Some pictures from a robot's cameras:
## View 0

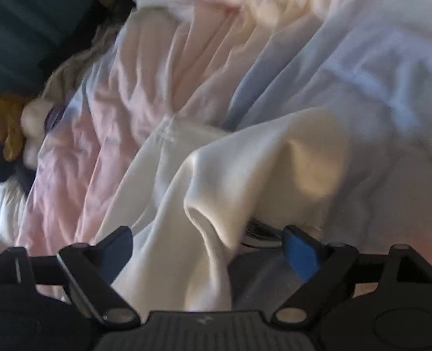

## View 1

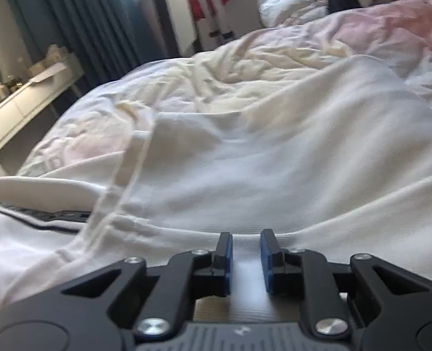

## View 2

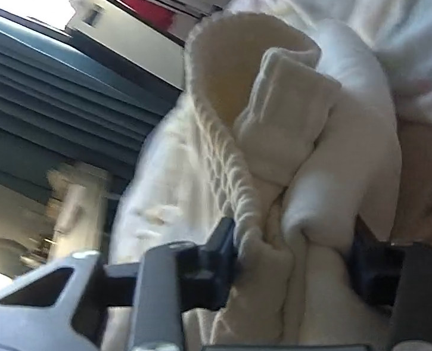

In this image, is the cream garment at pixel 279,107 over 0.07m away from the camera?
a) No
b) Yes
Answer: b) Yes
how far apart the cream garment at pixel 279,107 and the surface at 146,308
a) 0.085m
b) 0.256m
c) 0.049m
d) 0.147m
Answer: a) 0.085m
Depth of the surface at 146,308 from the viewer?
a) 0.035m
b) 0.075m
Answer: b) 0.075m
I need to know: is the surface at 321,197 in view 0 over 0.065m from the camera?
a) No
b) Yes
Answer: b) Yes
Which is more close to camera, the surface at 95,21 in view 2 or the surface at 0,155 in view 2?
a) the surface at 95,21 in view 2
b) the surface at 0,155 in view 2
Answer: a) the surface at 95,21 in view 2
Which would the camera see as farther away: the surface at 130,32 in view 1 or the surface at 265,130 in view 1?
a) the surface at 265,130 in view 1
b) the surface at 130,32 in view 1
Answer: b) the surface at 130,32 in view 1
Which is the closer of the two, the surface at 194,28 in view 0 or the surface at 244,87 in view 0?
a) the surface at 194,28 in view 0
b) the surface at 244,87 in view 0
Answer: b) the surface at 244,87 in view 0
